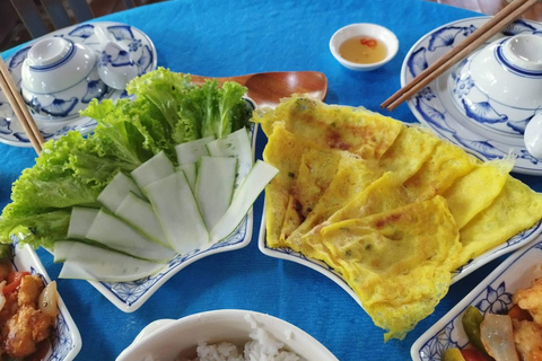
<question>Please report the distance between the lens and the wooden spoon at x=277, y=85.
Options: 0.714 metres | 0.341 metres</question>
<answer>0.714 metres</answer>
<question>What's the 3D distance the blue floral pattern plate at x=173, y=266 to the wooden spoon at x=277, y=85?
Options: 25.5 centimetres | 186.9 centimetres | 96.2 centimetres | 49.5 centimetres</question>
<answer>25.5 centimetres</answer>
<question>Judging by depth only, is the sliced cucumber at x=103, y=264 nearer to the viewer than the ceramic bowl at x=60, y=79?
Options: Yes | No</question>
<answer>Yes</answer>
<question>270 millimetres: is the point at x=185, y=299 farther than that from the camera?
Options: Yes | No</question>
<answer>Yes</answer>
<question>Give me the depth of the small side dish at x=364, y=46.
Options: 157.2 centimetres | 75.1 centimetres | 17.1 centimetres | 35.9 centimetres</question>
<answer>75.1 centimetres</answer>
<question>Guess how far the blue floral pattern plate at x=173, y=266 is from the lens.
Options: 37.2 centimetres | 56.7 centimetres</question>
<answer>56.7 centimetres</answer>
